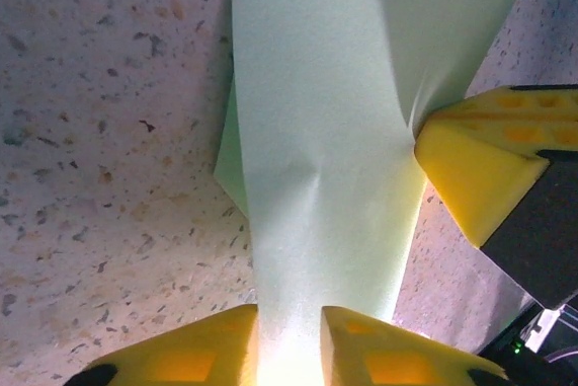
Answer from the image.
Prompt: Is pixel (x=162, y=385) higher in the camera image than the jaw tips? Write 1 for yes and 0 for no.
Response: 0

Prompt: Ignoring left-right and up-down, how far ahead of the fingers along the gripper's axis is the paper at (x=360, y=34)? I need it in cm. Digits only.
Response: 4.0

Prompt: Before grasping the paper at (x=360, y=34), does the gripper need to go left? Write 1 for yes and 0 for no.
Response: 0

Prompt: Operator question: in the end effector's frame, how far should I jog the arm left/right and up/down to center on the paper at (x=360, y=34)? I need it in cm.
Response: 1.7 right, then 6.0 up

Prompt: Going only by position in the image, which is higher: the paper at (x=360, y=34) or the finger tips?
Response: the paper at (x=360, y=34)

